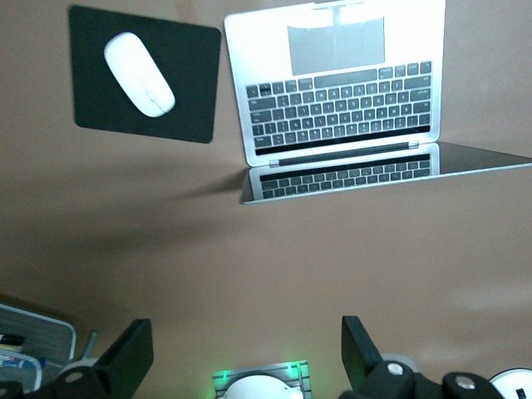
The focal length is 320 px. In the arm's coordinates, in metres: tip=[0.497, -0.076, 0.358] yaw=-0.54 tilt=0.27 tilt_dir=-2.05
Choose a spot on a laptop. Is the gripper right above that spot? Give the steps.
Laptop: at (337, 79)
Going straight down, the gripper lands at: (256, 161)
Offset right in the image ≈ 0.120 m
Offset up in the image ≈ 0.119 m
Image right, in the arm's axes = (cos(yaw), sin(yaw)) = (cos(-0.54), sin(-0.54)) = (0.858, -0.514)
Image up, in the arm's axes = (-sin(yaw), cos(yaw)) = (0.514, 0.858)
Move = offset right * image right + offset up * image up = 0.120 * (0.858, -0.514) + 0.119 * (0.514, 0.858) = (0.164, 0.040) m
New position = tip + move = (0.497, -0.076) + (0.164, 0.040) = (0.661, -0.036) m
Length of the move = sqrt(0.164^2 + 0.040^2) = 0.169 m
Lined up (within 0.02 m)? 0.169 >= 0.02, so no
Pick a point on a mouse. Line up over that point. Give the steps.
Mouse: at (134, 68)
Going straight down, the gripper lands at: (256, 161)
Offset right in the image ≈ -0.162 m
Offset up in the image ≈ 0.138 m
Image right, in the arm's axes = (cos(yaw), sin(yaw)) = (cos(-0.54), sin(-0.54)) = (0.858, -0.514)
Image up, in the arm's axes = (-sin(yaw), cos(yaw)) = (0.514, 0.858)
Move = offset right * image right + offset up * image up = -0.162 * (0.858, -0.514) + 0.138 * (0.514, 0.858) = (-0.068, 0.202) m
New position = tip + move = (0.497, -0.076) + (-0.068, 0.202) = (0.429, 0.126) m
Length of the move = sqrt((-0.068)^2 + 0.202^2) = 0.213 m
Lined up before the move (within 0.02 m)? 0.213 >= 0.02, so no
